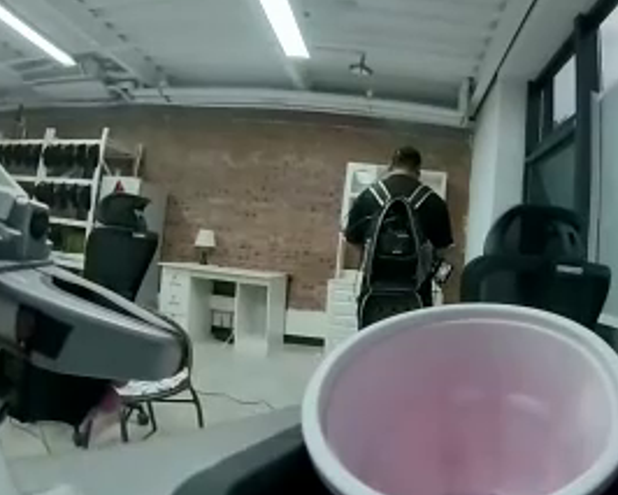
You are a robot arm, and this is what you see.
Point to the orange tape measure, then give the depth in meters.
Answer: The camera can't see the orange tape measure from here.
